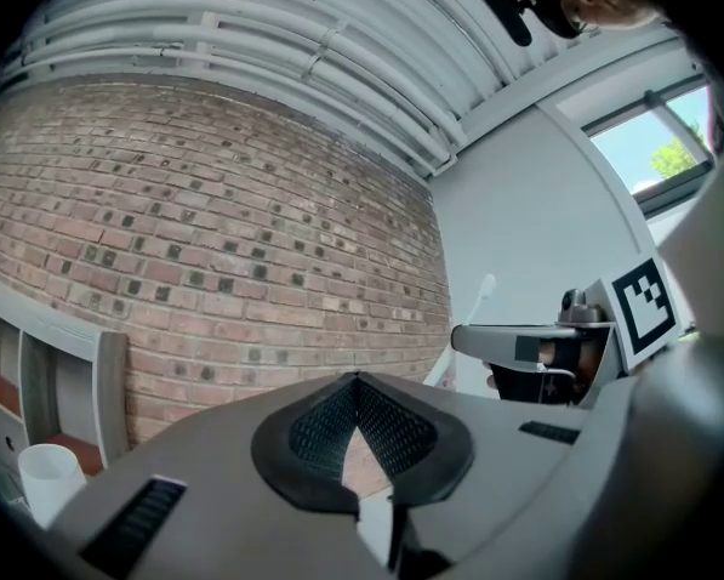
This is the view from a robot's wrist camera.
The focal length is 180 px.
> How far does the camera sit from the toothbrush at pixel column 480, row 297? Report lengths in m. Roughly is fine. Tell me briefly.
0.16m or so.
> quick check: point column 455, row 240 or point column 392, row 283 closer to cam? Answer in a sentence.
Point column 392, row 283 is closest.
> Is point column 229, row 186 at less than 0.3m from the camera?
Nope
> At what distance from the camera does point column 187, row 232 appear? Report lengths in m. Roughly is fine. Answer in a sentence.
Its depth is about 0.37m.
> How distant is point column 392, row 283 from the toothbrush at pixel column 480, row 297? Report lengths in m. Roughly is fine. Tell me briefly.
Estimated: 0.63m.
